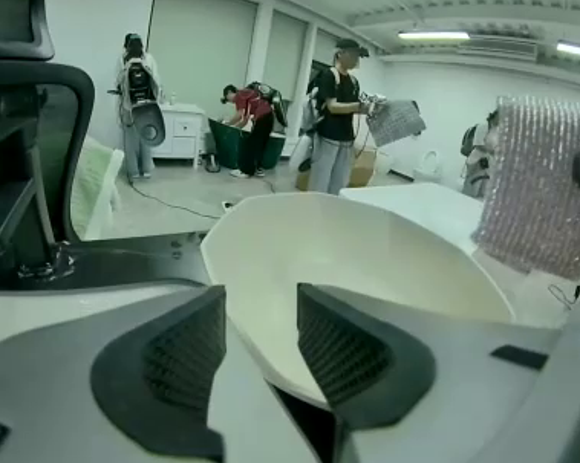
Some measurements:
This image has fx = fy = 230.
Q: distance from camera to the spot at pixel [126, 263]?
A: 27 centimetres.
Q: For the spot at pixel [453, 80] and the spot at pixel [244, 0], how much farther from the camera is the first?
A: 90 centimetres.
Q: Camera distance of the spot at pixel [106, 124]?
A: 213 centimetres.
Q: Need to know if the spot at pixel [392, 190] is further from the camera than the spot at pixel [387, 242]. Return a boolean.
A: True
Q: What depth does the camera see the spot at pixel [83, 32] at?
A: 136 centimetres.
Q: how far apart the spot at pixel [106, 124] and the spot at pixel [244, 0]
A: 269 centimetres.
Q: what's the real distance the spot at pixel [392, 190] to the spot at pixel [387, 242]
A: 136 centimetres.
